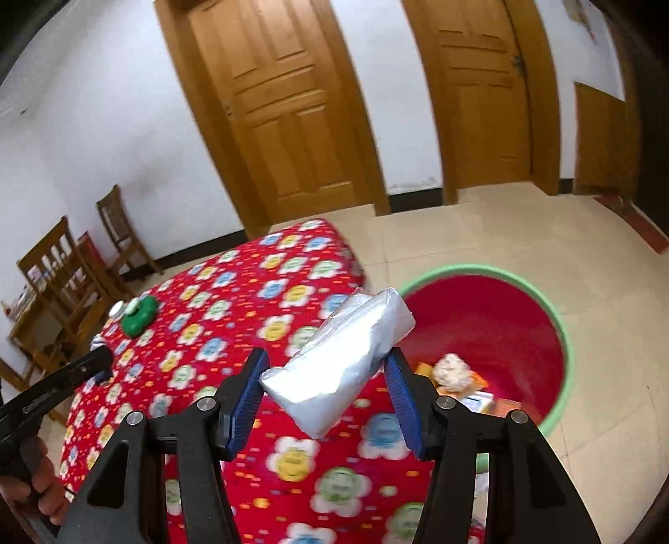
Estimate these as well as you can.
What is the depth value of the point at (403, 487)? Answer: About 0.127 m.
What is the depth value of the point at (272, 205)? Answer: About 1.789 m.
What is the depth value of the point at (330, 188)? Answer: About 1.671 m.
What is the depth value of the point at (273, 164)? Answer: About 1.587 m.
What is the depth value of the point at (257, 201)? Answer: About 1.729 m.
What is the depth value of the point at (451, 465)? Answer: About 0.048 m.
